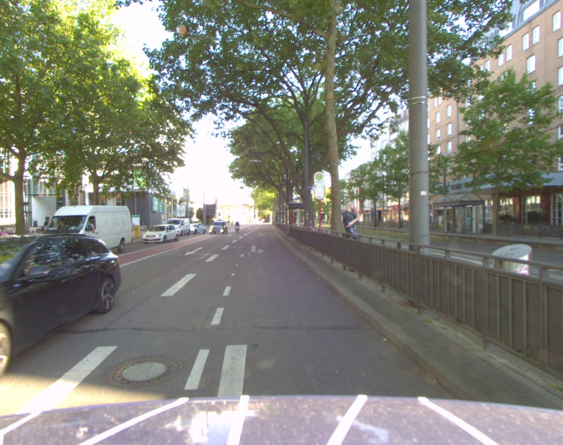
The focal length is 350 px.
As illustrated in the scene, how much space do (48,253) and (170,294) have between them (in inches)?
139

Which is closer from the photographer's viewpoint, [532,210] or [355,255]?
[355,255]

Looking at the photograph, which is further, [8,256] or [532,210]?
[532,210]

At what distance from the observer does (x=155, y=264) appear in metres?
13.3

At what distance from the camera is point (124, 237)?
1817 cm

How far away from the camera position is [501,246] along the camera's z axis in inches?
821

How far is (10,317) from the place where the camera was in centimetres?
344

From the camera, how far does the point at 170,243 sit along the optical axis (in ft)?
85.6

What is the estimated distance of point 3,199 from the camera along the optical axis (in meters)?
59.1

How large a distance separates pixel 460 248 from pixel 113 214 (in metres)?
18.8

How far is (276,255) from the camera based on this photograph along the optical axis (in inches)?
620

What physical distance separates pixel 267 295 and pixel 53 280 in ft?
14.2

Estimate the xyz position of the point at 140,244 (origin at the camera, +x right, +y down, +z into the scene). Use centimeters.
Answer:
(-1084, 169, 2542)

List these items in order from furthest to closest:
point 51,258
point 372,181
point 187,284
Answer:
point 372,181, point 187,284, point 51,258

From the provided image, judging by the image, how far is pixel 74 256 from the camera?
520cm

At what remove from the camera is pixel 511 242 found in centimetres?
2019

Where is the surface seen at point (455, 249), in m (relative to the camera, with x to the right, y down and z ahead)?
(9.04, 1.41, 19.44)

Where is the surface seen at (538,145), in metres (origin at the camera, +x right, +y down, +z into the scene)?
(17.17, -5.21, 25.58)

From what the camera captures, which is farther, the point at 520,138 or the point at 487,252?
the point at 520,138

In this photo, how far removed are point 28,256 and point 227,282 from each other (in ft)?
18.4

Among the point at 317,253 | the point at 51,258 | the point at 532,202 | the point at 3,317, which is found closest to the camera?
the point at 3,317

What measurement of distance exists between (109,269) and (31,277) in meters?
1.61

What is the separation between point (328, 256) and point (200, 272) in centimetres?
411
